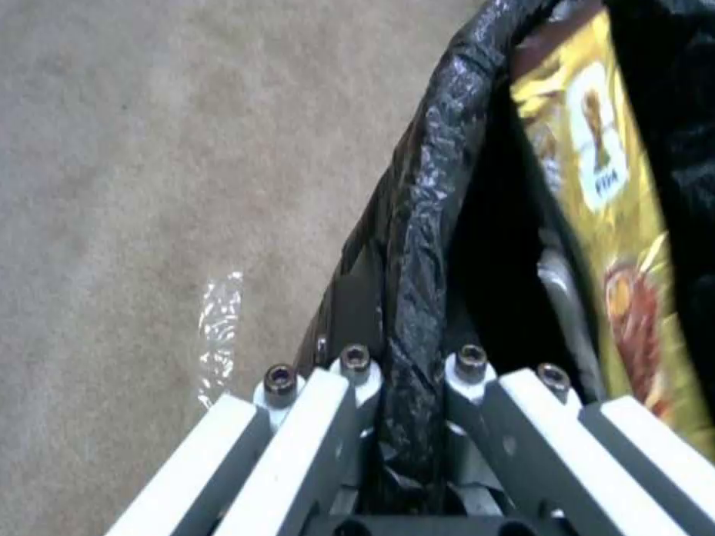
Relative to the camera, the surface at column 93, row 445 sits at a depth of 0.346 metres.
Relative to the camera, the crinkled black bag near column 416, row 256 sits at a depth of 0.102 metres.
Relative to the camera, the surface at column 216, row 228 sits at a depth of 0.503 metres.
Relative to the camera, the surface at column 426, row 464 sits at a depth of 0.089 metres.
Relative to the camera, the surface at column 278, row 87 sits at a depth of 0.688 metres.
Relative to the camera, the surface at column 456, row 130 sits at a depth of 0.114 metres.
